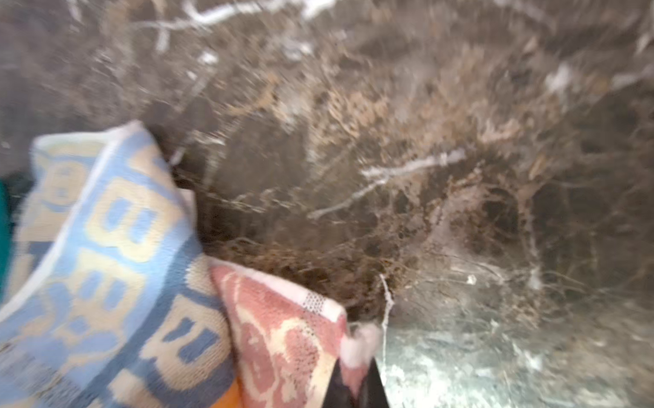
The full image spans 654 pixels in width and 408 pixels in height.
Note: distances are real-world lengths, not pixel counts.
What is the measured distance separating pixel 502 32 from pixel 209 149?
0.539 feet

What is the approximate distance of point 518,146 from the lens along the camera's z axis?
0.357 ft

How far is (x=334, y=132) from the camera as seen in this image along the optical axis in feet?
0.477

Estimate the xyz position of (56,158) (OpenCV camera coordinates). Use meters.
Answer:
(-0.196, -0.031, 0.231)

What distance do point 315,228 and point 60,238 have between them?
0.525ft

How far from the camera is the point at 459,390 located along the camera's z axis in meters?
0.126

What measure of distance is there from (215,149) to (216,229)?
0.153 ft

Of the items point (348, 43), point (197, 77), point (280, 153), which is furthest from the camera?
point (197, 77)

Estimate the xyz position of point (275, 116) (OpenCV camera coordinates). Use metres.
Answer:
(-0.028, -0.044, 0.161)

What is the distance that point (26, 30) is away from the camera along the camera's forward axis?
0.888 ft

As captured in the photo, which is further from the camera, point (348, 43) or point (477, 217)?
point (348, 43)

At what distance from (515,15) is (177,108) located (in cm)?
19.1

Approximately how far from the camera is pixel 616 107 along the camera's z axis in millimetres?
94

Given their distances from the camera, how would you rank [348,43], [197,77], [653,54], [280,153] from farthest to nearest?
1. [197,77]
2. [280,153]
3. [348,43]
4. [653,54]

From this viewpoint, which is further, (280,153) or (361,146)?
(280,153)

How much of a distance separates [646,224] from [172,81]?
249mm

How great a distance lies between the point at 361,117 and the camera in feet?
0.454

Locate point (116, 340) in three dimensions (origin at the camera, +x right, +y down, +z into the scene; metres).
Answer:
(-0.106, 0.066, 0.155)

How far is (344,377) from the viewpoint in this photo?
80 millimetres

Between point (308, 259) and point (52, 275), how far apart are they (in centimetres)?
15.8

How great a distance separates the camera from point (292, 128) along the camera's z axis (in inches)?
6.18

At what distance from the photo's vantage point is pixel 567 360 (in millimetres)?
106
